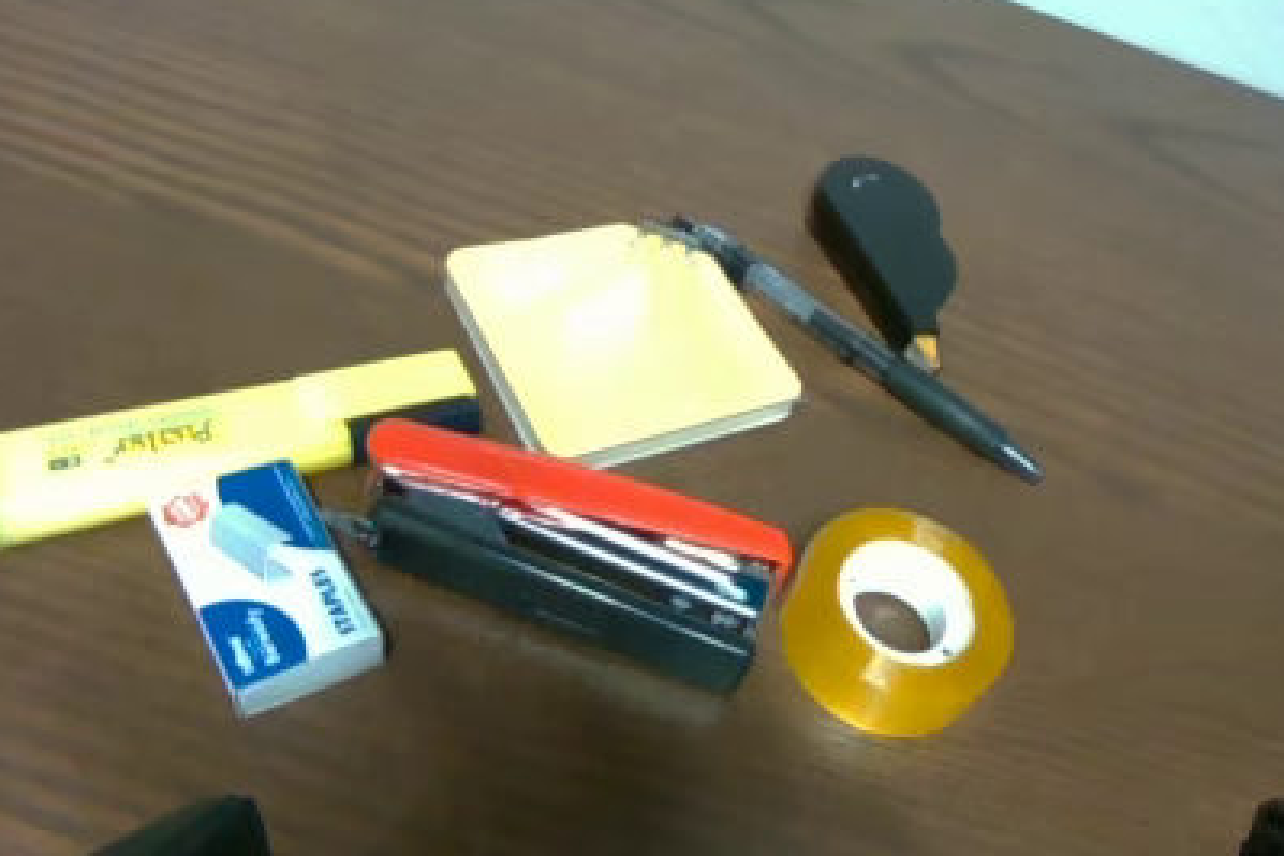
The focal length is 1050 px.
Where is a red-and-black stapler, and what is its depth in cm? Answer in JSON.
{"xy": [619, 561], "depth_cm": 24.3}
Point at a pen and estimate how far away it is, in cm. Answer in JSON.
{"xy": [925, 397], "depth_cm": 32.3}
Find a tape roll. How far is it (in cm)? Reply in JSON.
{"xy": [883, 551], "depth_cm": 26.5}
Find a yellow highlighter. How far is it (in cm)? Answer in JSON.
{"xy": [33, 484], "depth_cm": 22.0}
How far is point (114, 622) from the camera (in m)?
0.218
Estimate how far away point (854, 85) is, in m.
0.453
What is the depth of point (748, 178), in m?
0.386
